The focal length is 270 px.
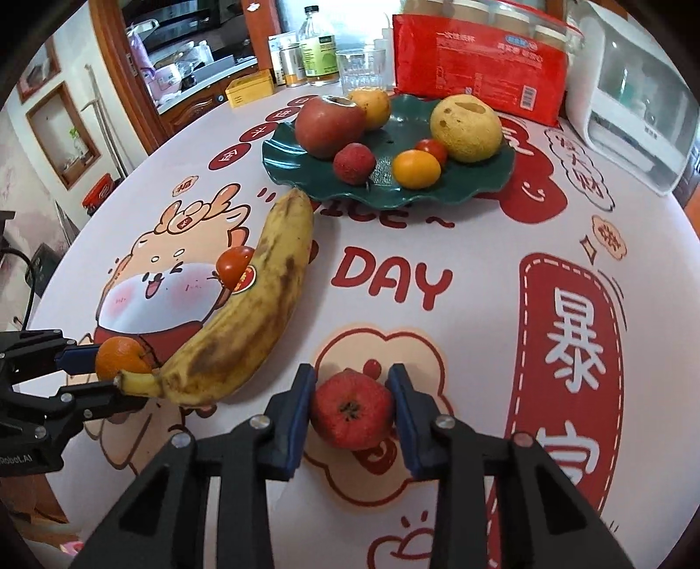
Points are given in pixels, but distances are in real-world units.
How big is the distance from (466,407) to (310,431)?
0.255ft

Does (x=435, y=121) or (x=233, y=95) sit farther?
(x=233, y=95)

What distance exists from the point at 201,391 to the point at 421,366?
4.26 inches

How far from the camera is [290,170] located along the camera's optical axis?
0.21 meters

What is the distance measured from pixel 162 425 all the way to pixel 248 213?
0.17 metres

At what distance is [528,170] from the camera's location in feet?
0.69

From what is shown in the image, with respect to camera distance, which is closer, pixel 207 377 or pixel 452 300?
pixel 207 377

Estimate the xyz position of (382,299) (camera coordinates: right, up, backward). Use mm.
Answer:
(18, 1, -151)

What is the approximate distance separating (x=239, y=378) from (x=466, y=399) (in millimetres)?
111

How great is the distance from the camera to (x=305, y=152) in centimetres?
23.2

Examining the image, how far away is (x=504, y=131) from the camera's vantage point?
0.26m

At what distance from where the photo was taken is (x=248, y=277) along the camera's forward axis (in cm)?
12.7

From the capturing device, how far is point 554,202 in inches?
7.26

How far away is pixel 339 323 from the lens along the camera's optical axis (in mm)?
147

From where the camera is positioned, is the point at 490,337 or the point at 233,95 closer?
the point at 490,337

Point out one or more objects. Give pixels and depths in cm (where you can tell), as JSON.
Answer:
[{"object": "yellow tin", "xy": [250, 88], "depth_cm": 39.9}, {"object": "plate", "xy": [481, 188], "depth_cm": 15.6}, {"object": "white appliance", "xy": [635, 110]}, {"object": "apple", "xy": [328, 125], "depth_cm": 18.7}, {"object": "small red fruit", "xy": [352, 409], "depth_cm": 9.6}, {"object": "lychee", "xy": [355, 163], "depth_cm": 17.8}]

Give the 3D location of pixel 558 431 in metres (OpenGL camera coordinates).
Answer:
(0.113, -0.070, -0.099)

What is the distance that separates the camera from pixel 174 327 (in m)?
0.16
